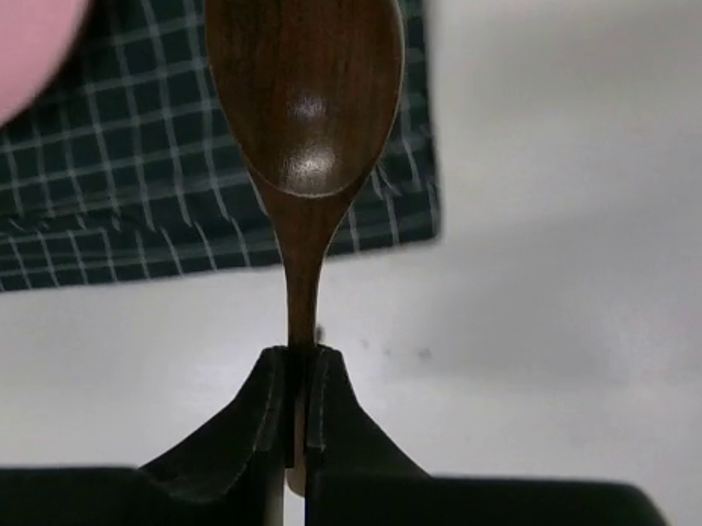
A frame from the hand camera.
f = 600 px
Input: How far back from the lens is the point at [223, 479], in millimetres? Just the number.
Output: 69
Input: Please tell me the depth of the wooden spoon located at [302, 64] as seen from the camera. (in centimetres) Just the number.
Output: 10.4
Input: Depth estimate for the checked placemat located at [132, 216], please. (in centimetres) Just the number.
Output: 26.4
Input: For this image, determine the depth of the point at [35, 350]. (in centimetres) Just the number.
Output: 30.1
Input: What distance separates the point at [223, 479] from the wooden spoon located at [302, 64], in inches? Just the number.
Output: 2.7
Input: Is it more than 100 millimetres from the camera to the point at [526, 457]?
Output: Yep
